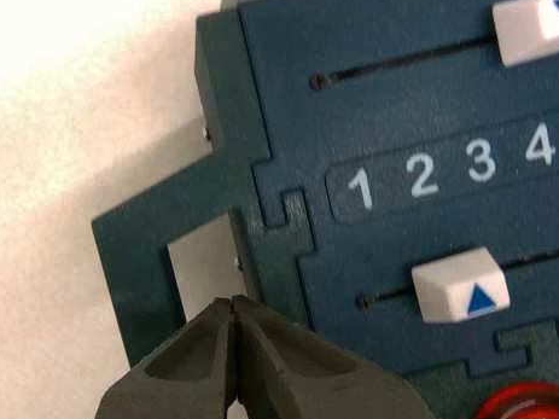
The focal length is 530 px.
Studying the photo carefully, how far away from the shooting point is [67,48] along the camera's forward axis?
0.597 ft

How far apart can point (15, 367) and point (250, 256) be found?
12.3 cm

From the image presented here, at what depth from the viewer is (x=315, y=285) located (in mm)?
139

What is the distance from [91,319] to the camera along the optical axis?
0.196 m

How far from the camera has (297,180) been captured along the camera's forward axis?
5.33 inches

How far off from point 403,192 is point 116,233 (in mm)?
74

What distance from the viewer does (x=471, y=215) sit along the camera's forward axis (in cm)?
14.4

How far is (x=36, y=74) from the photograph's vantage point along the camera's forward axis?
0.181 meters

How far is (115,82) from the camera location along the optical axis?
0.611ft

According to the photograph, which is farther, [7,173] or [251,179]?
[7,173]

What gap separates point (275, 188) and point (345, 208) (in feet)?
0.061

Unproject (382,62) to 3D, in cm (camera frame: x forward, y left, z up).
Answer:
(13.6, -2.5, 3.6)

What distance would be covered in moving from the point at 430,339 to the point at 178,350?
0.076 meters

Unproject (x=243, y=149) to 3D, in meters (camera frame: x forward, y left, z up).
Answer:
(0.133, 0.009, 0.015)

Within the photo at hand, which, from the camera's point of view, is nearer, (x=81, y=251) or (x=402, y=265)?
(x=402, y=265)

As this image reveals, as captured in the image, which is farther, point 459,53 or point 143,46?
point 143,46

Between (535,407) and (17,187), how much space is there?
17.8 centimetres

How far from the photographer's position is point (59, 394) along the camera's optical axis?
0.649 feet

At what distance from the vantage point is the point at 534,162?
0.145 meters

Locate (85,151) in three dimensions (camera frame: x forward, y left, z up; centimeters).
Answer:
(18.7, 7.2, 2.2)

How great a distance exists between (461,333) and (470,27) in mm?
78
